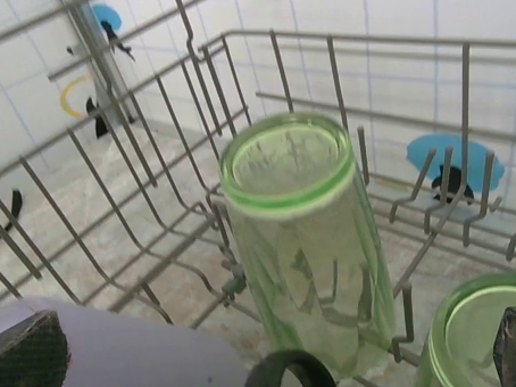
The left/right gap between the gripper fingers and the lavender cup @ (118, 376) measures 2.5 in to the left.
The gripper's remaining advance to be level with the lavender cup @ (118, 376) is 2.1 in.
